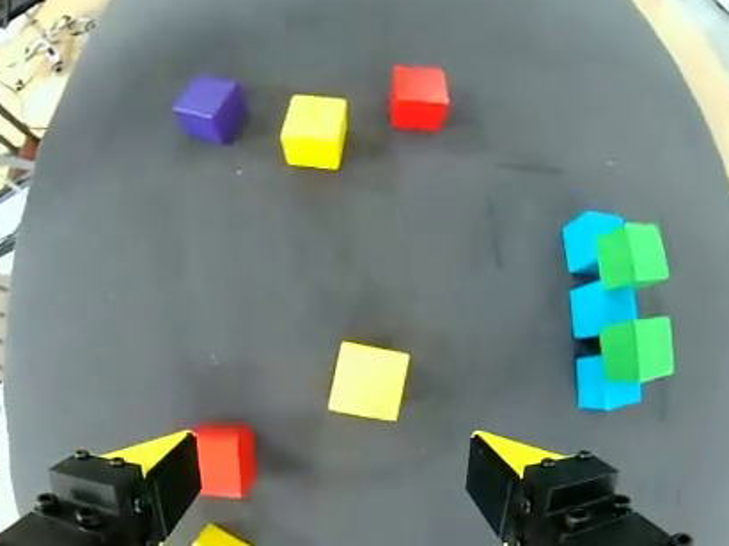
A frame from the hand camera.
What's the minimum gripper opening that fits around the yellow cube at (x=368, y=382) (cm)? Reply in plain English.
The real-world width of the yellow cube at (x=368, y=382) is close to 3.0 cm.
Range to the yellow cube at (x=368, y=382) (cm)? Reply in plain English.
The yellow cube at (x=368, y=382) has a depth from the camera of 15.7 cm.
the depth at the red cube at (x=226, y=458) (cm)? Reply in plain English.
In camera coordinates, the red cube at (x=226, y=458) has a depth of 15.0 cm.
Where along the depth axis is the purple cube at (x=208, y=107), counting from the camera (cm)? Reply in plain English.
Along the camera's viewing axis, the purple cube at (x=208, y=107) is 18.0 cm out.
